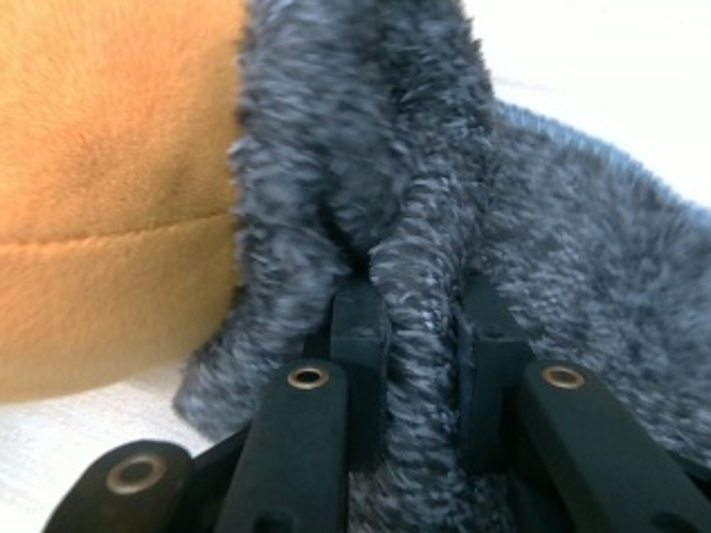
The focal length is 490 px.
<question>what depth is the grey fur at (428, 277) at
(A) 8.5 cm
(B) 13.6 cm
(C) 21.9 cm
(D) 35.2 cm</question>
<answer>A</answer>
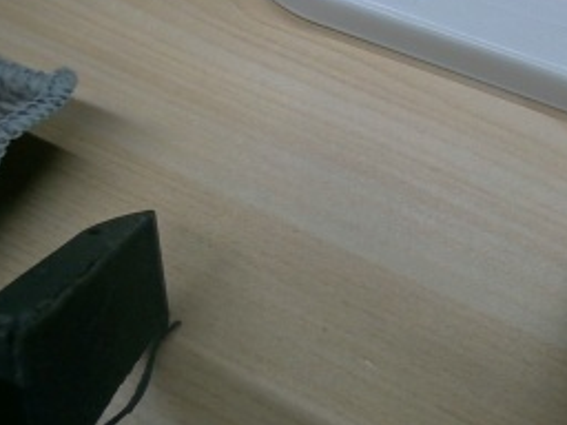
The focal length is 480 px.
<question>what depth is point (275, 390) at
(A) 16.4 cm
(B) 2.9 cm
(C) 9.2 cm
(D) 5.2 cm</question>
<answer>C</answer>
